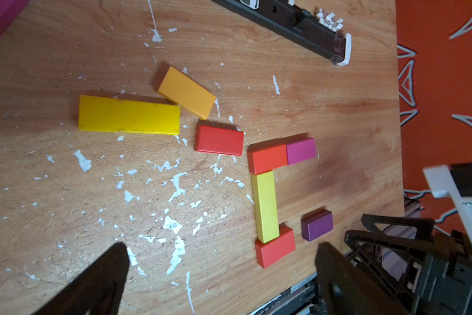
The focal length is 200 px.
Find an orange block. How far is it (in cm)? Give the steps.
Pixel: (271, 251)
Endpoints: (256, 257), (293, 233)
Size in pixels = sqrt((293 - 256)^2 + (257 - 233)^2) = 44 px
Physical size: about 6.4 cm
Distance from the camera = focal length * physical size / size in pixels = 200 * 6.4 / 44 = 29.1 cm
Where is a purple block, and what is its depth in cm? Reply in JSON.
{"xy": [317, 224], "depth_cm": 32.6}
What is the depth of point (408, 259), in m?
0.231
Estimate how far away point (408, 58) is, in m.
0.515
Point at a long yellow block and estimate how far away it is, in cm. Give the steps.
Pixel: (263, 181)
Endpoints: (262, 173), (269, 240)
Size in pixels = sqrt((269 - 262)^2 + (240 - 173)^2) = 67 px
Physical size: about 8.8 cm
Distance from the camera = focal length * physical size / size in pixels = 200 * 8.8 / 67 = 26.3 cm
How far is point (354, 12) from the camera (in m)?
0.387
